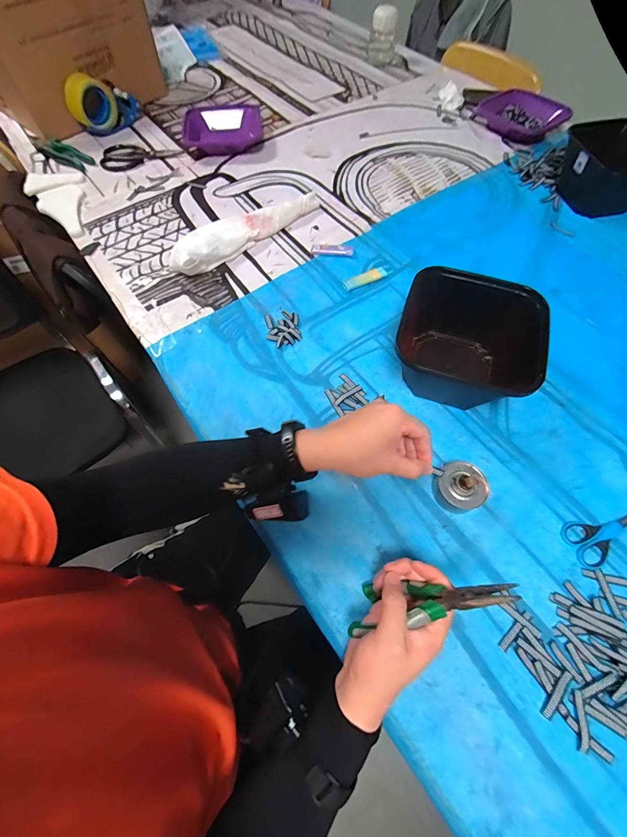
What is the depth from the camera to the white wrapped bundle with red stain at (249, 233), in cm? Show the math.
Edge pixels: (167, 268), (315, 194)
Physical span parallel to the image plane ≈ 31.7 cm
Span in pixels = √((315 - 167)² + (268 - 194)²) = 165 px
Focal length ≈ 350 px
Distance from the camera = focal length × physical span / span in pixels = 350 × 31.7 / 165 = 67.2 cm
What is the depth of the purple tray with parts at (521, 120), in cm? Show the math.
Edge pixels: (471, 116), (572, 112)
Physical span parallel to the image plane ≈ 25.9 cm
Span in pixels = √((572 - 471)² + (116 - 112)²) = 101 px
Distance from the camera = focal length × physical span / span in pixels = 350 × 25.9 / 101 = 89.8 cm
